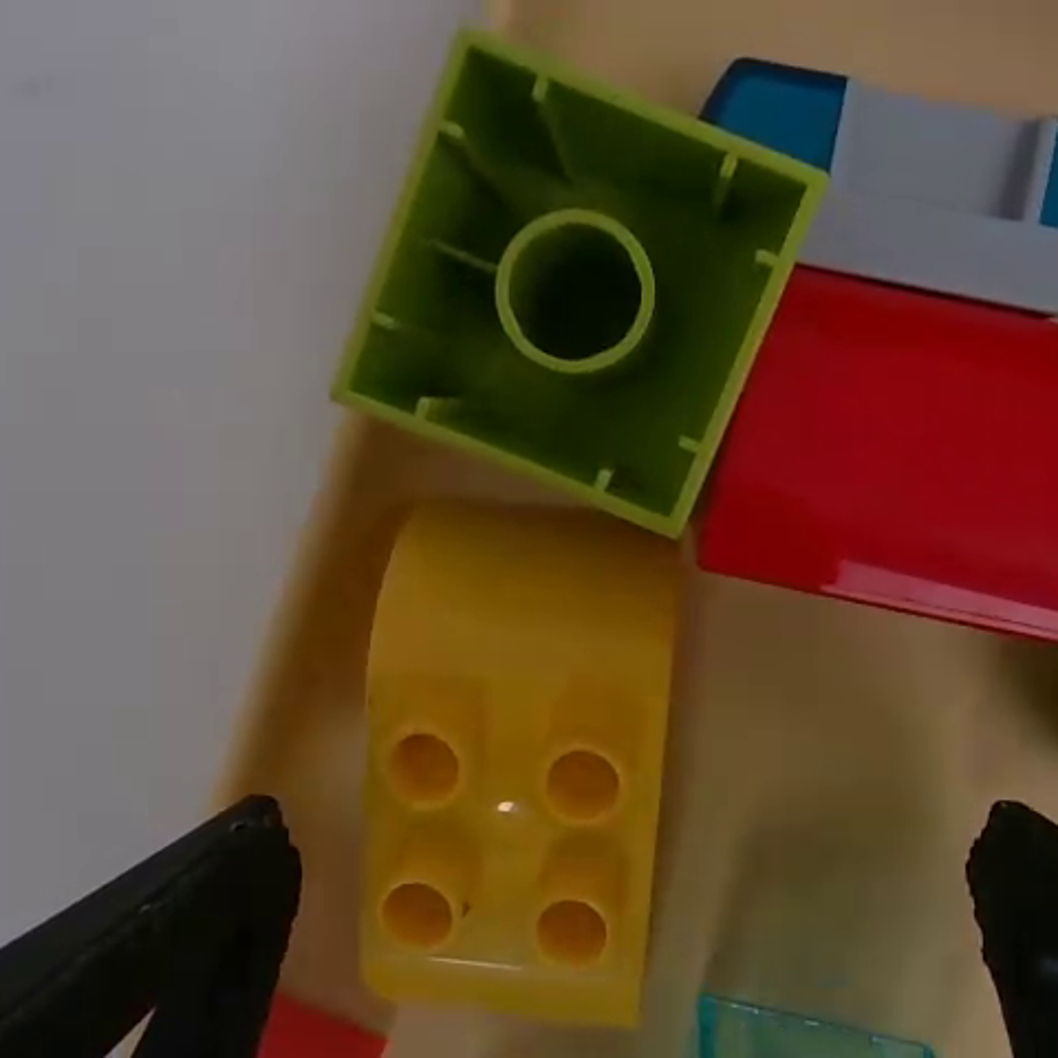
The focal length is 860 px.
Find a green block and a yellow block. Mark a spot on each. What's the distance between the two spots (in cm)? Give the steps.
Green block: pixel (748, 287), depth ≈ 7.1 cm
Yellow block: pixel (519, 761), depth ≈ 9.1 cm
Offset in the image plane ≈ 4.9 cm
Depth offset = 9.1 - 7.1 = 2.0 cm
Distance = sqrt(offset in the image plane^2 + depth offset^2) = sqrt(4.9^2 + 2.0^2) = 5.3 cm
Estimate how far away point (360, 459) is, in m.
0.10
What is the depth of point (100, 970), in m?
0.06
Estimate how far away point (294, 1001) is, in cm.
11.8
